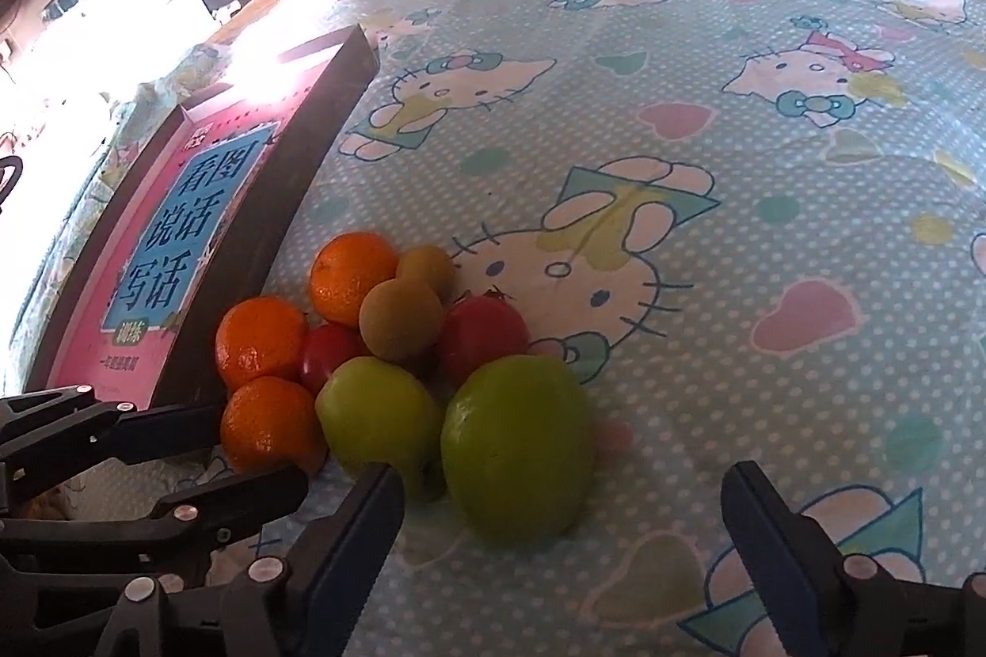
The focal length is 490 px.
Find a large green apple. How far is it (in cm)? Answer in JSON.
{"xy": [519, 421], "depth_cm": 11.9}
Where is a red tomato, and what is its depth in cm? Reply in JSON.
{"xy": [484, 328], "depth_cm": 14.7}
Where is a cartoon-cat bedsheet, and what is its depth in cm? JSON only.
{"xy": [823, 221], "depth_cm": 16.0}
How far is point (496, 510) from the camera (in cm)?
11.4
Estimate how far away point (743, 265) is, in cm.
15.9
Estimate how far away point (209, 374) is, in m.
0.17
